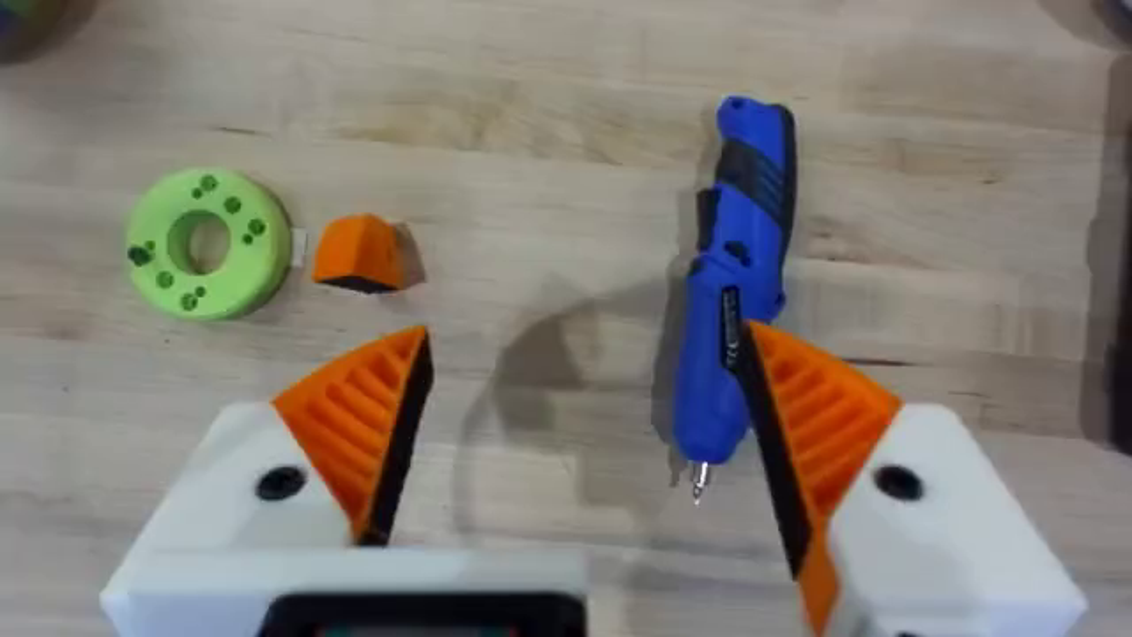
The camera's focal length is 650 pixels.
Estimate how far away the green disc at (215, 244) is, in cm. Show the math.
Actual size ≈ 9.0 cm
Edge pixels: (128, 244), (290, 244)
Size in pixels = 290 - 128 = 162 px
Distance from the camera = focal length * actual size / size in pixels = 650 * 9.0 / 162 = 36.1 cm
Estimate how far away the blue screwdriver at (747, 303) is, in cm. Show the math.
Actual size ≈ 5.3 cm
Edge pixels: (686, 296), (781, 307)
Size in pixels = sqrt((781 - 686)^2 + (307 - 296)^2) = 96 px
Distance from the camera = focal length * actual size / size in pixels = 650 * 5.3 / 96 = 35.9 cm
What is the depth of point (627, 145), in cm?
39.5
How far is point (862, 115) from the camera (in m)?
0.40
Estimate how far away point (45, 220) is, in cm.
39.4
